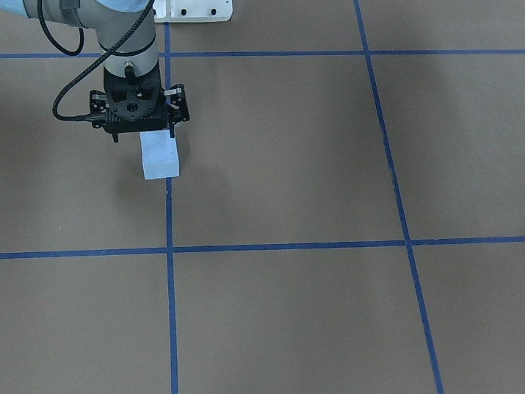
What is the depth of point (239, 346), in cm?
77.9
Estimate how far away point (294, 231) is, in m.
0.857
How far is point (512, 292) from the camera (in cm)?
83.3
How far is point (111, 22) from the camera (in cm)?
59.5
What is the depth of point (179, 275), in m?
0.817
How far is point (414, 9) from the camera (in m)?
1.074
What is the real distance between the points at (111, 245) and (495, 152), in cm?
71.7
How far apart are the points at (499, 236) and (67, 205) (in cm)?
74.4
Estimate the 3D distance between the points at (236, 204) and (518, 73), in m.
0.646
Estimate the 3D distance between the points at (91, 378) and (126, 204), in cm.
27.9
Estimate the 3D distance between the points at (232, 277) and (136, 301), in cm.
15.7
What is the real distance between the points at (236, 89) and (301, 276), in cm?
37.5
